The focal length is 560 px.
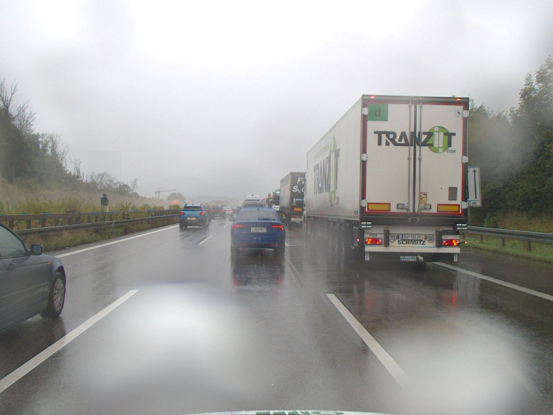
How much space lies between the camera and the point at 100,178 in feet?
100

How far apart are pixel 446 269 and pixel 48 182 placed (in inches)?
848

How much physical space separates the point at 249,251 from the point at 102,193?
16311 mm

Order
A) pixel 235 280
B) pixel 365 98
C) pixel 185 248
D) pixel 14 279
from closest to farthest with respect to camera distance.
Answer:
pixel 14 279 → pixel 365 98 → pixel 235 280 → pixel 185 248

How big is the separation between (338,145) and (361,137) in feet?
1.88

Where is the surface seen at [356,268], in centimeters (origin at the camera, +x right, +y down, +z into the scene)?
(189, 137, 1324)

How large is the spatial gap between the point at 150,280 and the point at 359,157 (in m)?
20.5

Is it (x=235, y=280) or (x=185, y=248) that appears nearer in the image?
(x=235, y=280)

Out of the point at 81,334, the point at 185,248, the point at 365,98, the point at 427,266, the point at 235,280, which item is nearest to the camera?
the point at 81,334

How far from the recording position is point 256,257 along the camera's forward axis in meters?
17.0

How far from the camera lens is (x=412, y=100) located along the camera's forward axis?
13.1m

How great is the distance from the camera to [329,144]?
13.3m

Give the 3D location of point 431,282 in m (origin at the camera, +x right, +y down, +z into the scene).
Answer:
(8.10, 3.72, 29.32)

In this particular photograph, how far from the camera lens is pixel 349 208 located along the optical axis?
13322 millimetres

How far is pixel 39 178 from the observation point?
29453 millimetres

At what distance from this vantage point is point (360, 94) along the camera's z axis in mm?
13192

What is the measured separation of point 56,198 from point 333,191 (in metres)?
21.1

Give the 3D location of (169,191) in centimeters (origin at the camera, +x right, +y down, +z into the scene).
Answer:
(-601, -87, 3135)

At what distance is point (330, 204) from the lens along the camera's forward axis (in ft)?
43.9

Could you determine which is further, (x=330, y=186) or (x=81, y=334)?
(x=330, y=186)

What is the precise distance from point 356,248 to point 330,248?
0.63 m

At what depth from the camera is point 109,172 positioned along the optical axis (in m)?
30.6

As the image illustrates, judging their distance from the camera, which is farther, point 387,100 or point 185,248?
point 185,248
